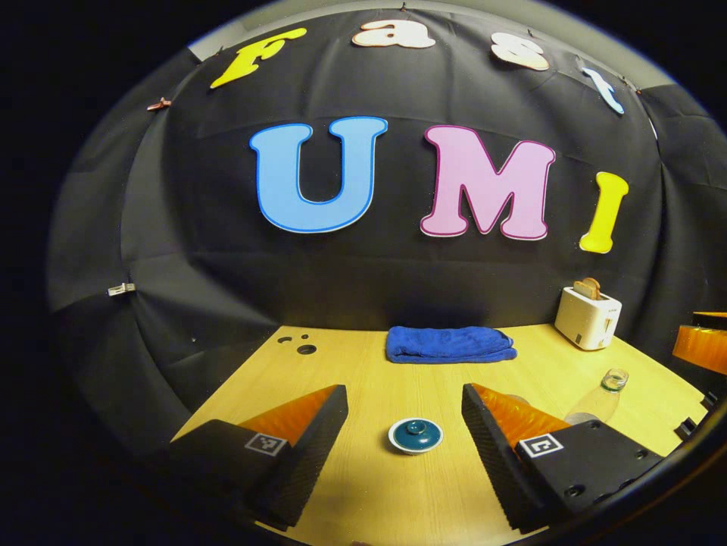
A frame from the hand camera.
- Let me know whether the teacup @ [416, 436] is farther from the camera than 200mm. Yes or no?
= Yes
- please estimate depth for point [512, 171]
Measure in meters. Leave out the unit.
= 0.469
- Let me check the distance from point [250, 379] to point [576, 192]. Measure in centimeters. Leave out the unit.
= 102.5
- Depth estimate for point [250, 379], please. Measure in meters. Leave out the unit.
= 0.499
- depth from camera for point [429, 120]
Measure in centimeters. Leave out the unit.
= 45.7
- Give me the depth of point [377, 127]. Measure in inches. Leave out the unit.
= 18.7
